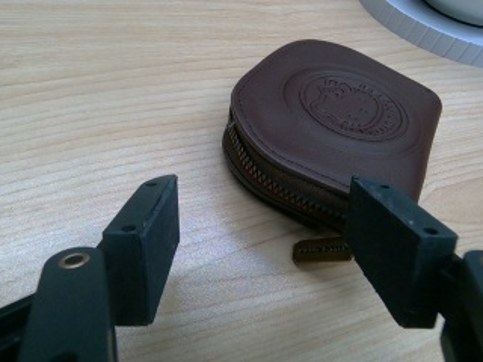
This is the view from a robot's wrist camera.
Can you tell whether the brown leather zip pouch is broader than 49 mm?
yep
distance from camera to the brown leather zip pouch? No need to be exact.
136 mm
